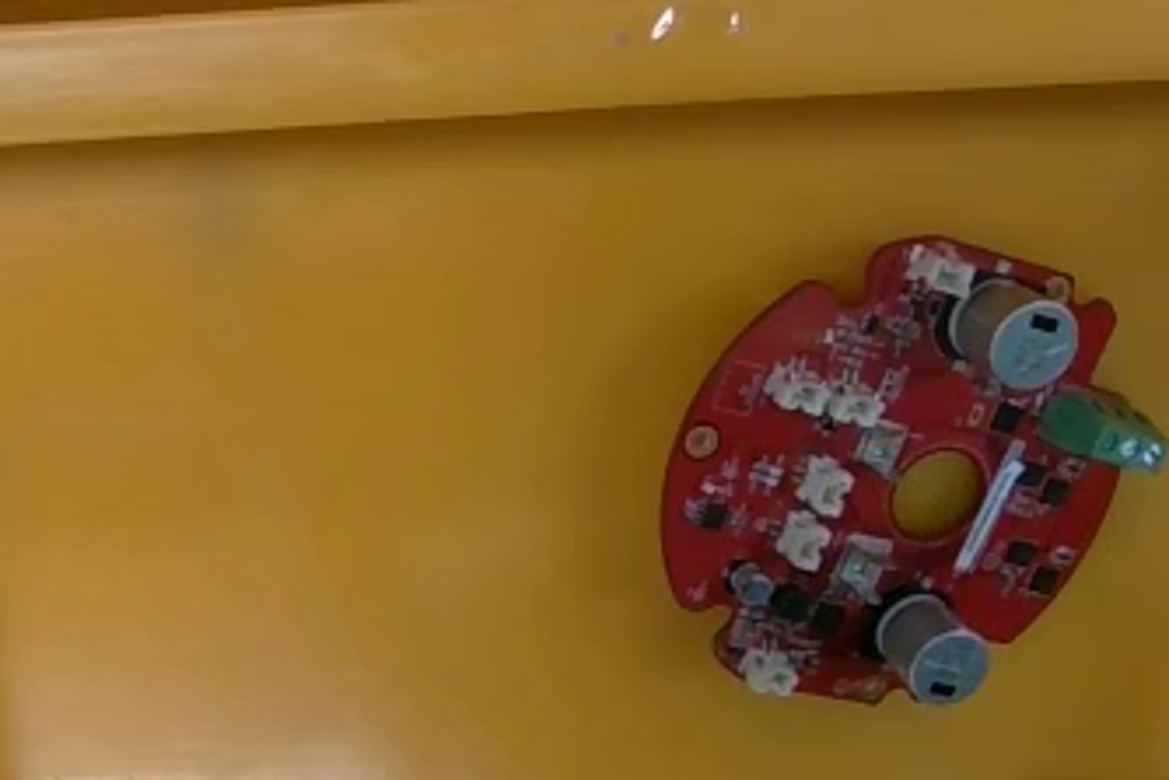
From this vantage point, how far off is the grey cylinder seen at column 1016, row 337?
around 22.9cm

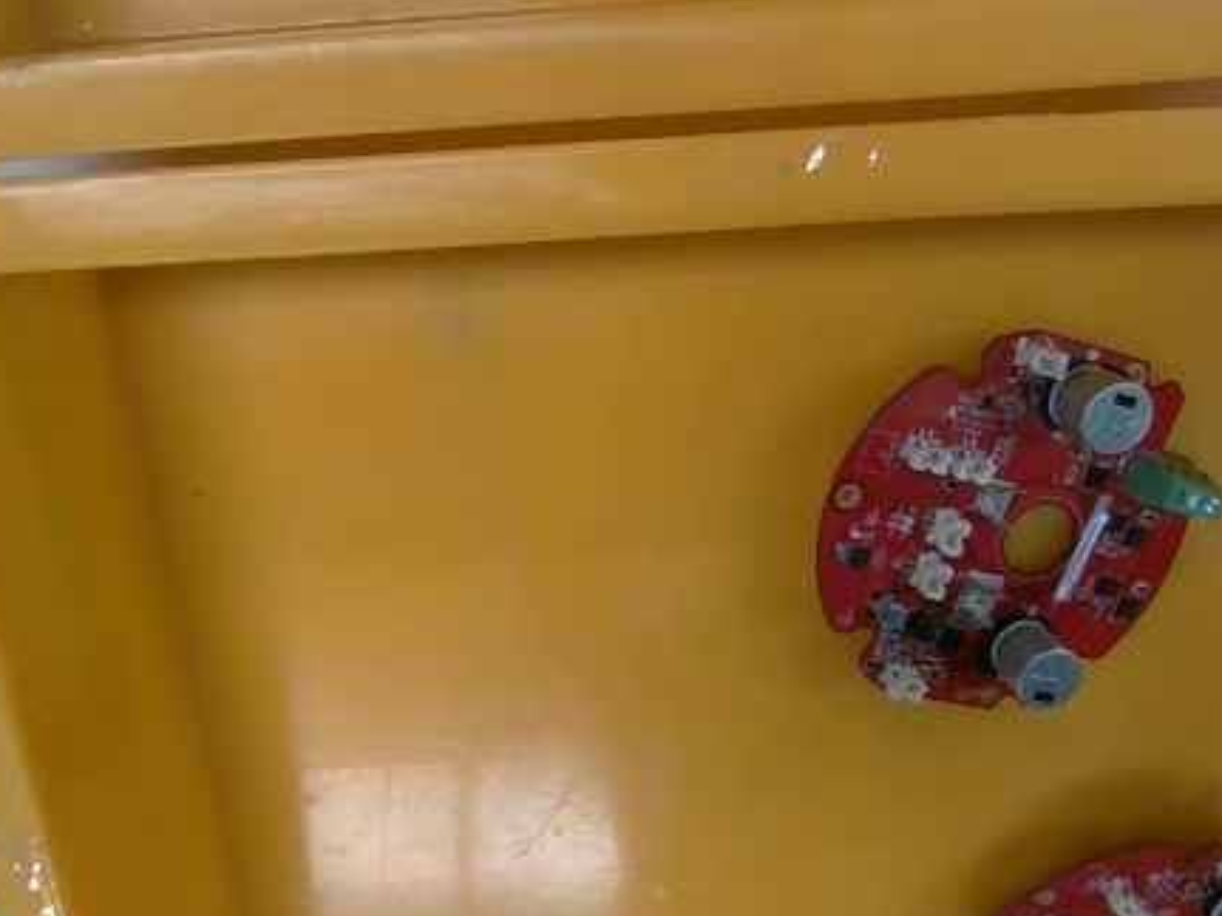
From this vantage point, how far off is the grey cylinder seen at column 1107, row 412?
around 23.0cm

